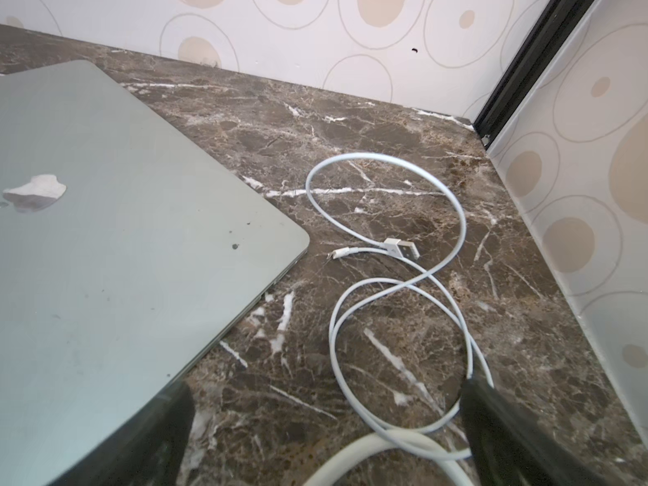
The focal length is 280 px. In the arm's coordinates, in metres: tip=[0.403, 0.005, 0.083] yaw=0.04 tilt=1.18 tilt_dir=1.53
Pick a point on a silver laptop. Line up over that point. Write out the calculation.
Silver laptop: at (81, 226)
Spot straight below the gripper: (301, 429)
Error right in the image ≈ -0.147 m
Error up in the image ≈ 0.093 m
Image right, in the arm's axes = (cos(yaw), sin(yaw)) = (cos(0.04), sin(0.04)) = (0.999, 0.040)
Image up, in the arm's axes = (-sin(yaw), cos(yaw)) = (-0.040, 0.999)
Move = error right * image right + error up * image up = -0.147 * (0.999, 0.040) + 0.093 * (-0.040, 0.999) = (-0.151, 0.087) m
Goal = tip + move = (0.403, 0.005) + (-0.151, 0.087) = (0.252, 0.092) m
Distance to move = sqrt((-0.151)^2 + 0.087^2) = 0.174 m
Lined up before moving (within 0.02 m)? 0.174 >= 0.02, so no
